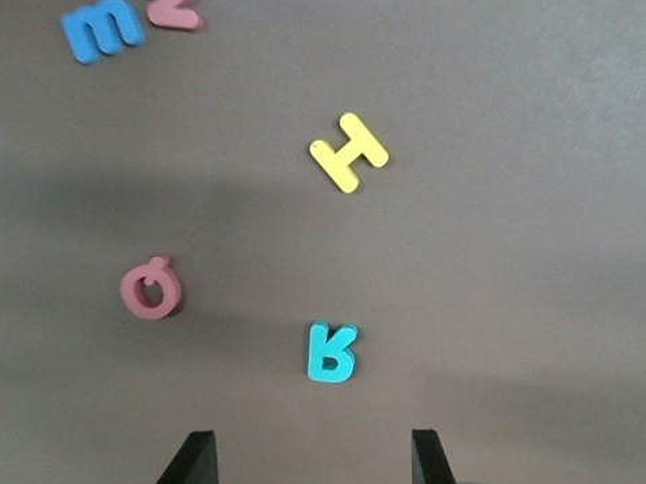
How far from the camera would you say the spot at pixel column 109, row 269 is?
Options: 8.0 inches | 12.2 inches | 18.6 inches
12.2 inches
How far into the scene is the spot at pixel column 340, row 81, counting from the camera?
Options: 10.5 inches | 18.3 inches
10.5 inches
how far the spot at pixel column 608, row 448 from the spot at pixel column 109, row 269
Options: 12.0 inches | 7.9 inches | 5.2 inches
12.0 inches
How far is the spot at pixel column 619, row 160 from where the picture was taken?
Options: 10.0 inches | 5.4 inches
10.0 inches
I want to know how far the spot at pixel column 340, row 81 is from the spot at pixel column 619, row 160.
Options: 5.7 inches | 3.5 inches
5.7 inches
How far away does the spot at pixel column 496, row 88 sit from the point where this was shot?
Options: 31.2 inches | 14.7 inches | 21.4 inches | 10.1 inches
10.1 inches
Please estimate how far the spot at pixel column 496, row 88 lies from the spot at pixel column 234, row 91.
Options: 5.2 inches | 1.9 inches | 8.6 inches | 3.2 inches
5.2 inches
